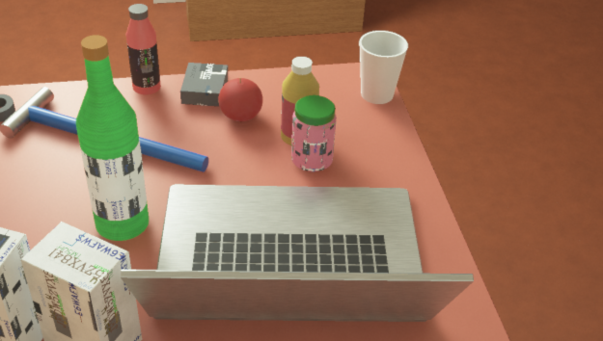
> Estimate how far from the lens the point at (58, 294) is. (in cm) Answer in JSON.
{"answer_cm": 86.5}
> How far is the point at (103, 217) from where the picture was taken, in cm? Answer in JSON.
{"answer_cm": 107.6}
> How far away from the viewer does the point at (235, 192) sit, in cm? Answer in JSON.
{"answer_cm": 116.9}
